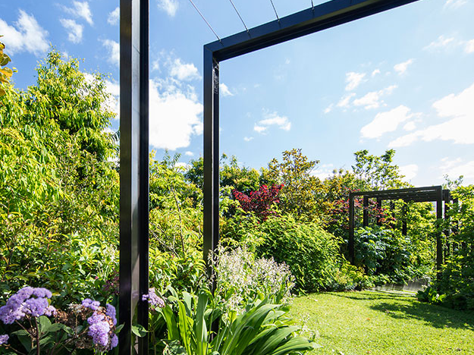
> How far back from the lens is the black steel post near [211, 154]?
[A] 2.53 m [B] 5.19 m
A
